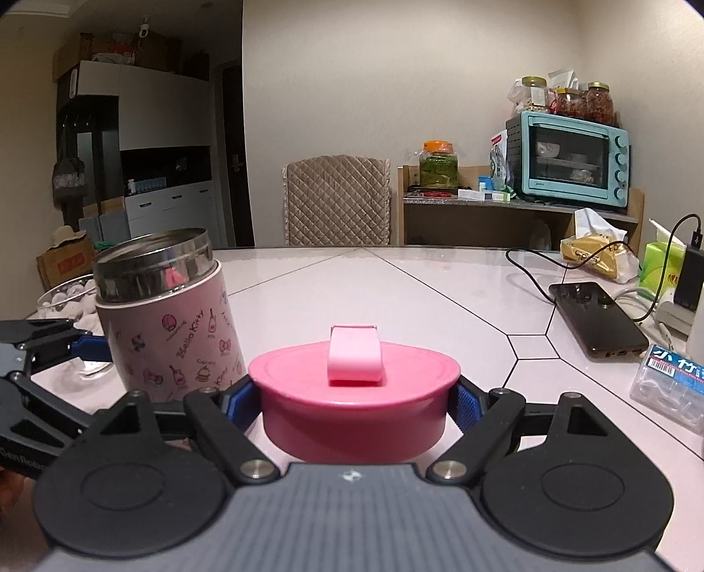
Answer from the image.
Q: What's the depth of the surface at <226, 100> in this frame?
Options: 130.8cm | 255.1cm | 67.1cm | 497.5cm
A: 255.1cm
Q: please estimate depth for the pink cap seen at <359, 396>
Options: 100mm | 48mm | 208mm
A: 100mm
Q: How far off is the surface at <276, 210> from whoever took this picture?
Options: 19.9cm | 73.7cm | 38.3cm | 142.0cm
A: 142.0cm
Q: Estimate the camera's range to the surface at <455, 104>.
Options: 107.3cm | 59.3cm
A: 107.3cm
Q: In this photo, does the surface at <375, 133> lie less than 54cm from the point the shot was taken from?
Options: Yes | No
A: No
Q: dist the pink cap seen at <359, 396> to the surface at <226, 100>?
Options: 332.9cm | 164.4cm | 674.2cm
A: 332.9cm
